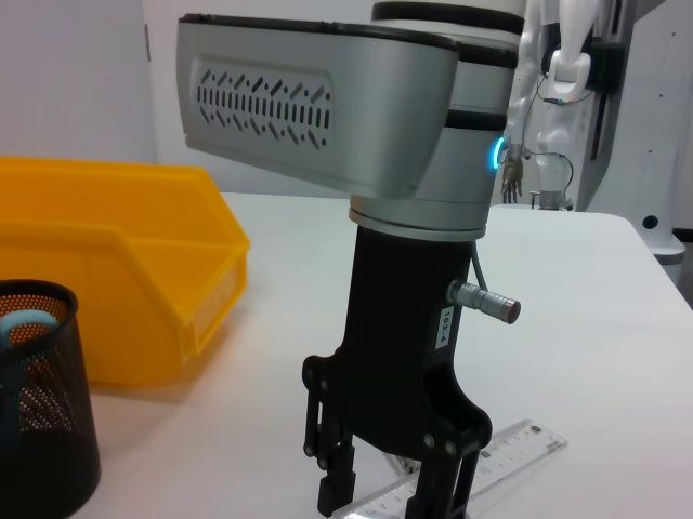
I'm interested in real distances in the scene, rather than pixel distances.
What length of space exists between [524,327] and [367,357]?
0.299 m

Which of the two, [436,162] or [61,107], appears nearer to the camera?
[436,162]

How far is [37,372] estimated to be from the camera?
0.302 metres

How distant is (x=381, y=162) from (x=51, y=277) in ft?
0.934

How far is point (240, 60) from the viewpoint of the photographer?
218 mm

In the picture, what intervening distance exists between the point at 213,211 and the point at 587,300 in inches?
12.87

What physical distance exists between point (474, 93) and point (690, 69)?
187.3 cm

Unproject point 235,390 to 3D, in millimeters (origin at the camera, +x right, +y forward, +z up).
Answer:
(-69, 443, -86)

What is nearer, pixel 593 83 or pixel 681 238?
pixel 593 83

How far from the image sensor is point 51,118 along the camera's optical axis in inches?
25.46

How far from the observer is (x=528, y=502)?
351 millimetres

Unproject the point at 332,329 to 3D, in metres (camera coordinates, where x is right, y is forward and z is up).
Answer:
(-0.005, 0.524, -0.053)

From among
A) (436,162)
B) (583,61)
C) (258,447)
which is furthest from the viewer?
(583,61)

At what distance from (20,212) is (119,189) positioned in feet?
0.298

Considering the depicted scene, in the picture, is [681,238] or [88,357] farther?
[681,238]

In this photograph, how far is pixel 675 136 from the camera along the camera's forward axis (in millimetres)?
1869

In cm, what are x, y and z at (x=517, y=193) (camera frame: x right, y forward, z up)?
(62.4, 232.1, 24.4)

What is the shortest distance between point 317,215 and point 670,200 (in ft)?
5.036

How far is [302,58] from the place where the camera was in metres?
0.203

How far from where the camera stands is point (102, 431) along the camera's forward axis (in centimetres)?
40.2

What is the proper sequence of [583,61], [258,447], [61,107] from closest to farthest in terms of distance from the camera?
[258,447]
[61,107]
[583,61]

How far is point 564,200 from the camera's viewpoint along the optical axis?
1.837 metres

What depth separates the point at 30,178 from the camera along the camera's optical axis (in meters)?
0.526
